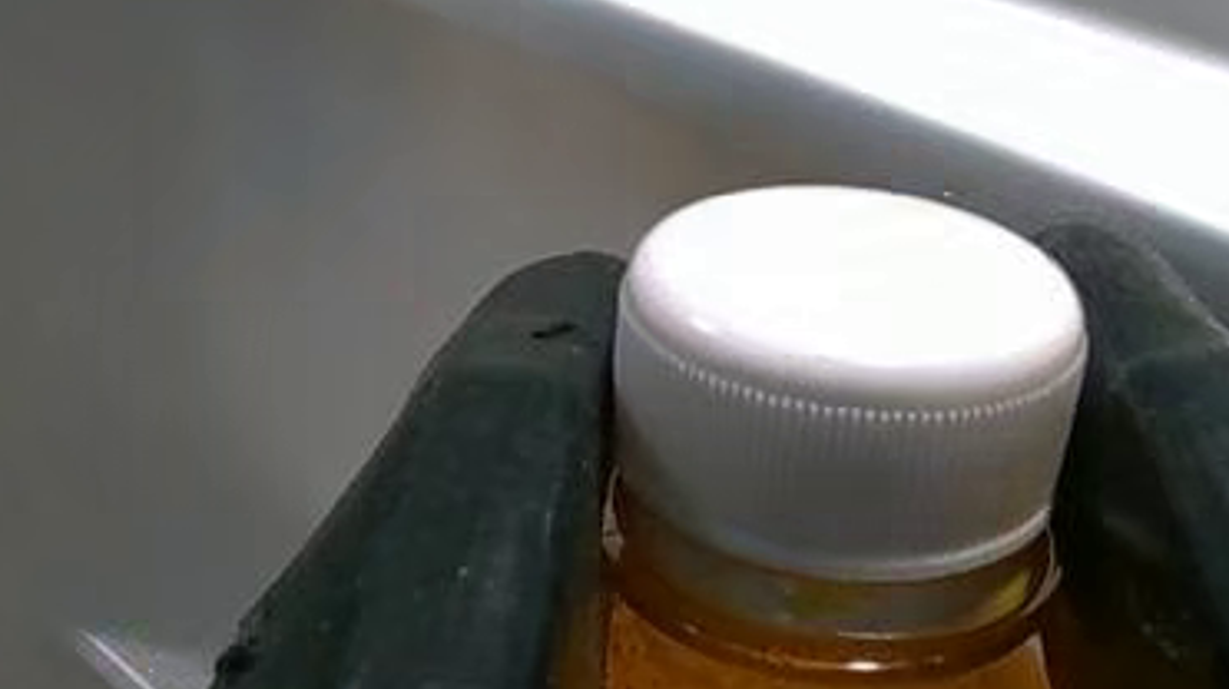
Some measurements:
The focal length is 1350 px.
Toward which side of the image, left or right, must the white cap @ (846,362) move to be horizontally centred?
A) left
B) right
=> A
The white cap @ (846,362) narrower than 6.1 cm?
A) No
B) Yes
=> B
